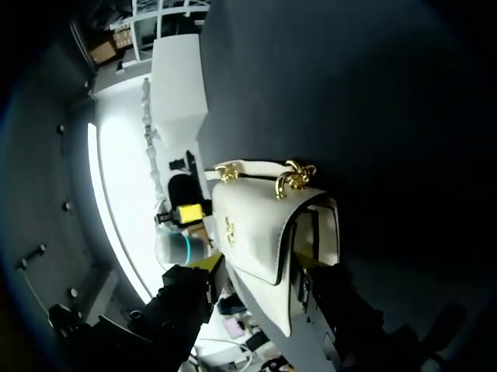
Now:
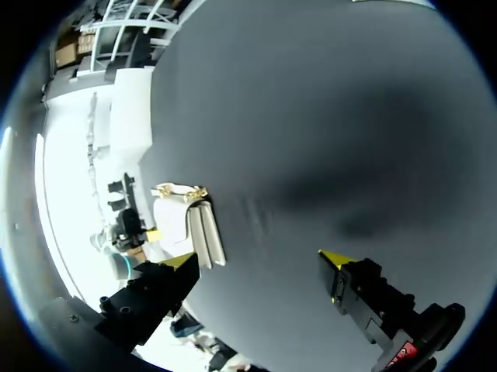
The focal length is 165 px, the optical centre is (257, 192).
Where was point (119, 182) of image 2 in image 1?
[182, 160]
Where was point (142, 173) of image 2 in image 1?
[201, 149]
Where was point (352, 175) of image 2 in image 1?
out of view
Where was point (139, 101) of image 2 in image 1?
[187, 66]
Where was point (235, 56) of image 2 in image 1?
out of view
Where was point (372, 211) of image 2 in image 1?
out of view
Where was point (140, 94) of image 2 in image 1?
[187, 58]
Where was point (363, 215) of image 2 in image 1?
out of view
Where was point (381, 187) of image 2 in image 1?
out of view
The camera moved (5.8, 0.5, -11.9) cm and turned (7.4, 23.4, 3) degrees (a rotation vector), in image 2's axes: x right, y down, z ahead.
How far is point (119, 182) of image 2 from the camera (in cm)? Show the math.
Match in image 1: (182, 160)
Lens distortion: too large to triangulate
Depth ≈ 151.0 cm
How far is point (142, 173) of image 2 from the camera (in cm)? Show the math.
Match in image 1: (201, 149)
Lens distortion: too large to triangulate
Depth ≈ 59.6 cm
